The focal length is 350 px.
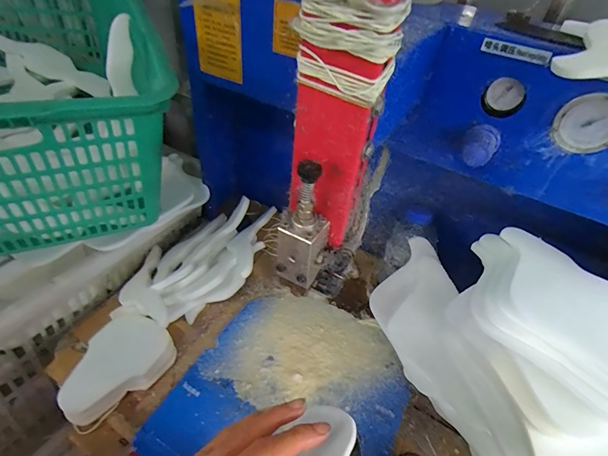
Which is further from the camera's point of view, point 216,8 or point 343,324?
point 343,324

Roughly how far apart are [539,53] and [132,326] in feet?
1.979

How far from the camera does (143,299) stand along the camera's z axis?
557 millimetres

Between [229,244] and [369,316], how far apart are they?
0.964ft

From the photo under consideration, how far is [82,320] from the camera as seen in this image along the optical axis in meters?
0.569

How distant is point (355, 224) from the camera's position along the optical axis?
13.13 inches

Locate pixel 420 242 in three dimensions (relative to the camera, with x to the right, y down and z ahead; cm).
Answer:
(18.6, 2.4, 56.0)

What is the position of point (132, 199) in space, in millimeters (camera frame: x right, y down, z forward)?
(-241, -40, 493)

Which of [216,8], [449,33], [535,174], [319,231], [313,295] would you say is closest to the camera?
[319,231]

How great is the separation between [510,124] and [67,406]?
0.619 meters

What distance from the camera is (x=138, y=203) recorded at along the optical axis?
1.650ft

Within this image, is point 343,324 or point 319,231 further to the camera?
point 343,324

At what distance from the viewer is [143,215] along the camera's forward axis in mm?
522

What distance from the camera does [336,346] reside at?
0.558 meters

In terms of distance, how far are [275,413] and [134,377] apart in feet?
0.963

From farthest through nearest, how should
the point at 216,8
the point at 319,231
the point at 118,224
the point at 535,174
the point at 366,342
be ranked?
the point at 366,342
the point at 118,224
the point at 216,8
the point at 535,174
the point at 319,231

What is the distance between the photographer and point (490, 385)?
403 millimetres

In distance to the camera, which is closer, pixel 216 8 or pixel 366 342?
pixel 216 8

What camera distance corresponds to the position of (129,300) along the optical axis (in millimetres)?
560

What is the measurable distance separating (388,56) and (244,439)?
286mm

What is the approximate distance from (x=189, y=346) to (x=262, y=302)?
13.7 centimetres

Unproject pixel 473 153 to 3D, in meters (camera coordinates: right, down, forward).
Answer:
(0.176, -0.077, 0.364)

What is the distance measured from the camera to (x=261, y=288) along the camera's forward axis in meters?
0.639
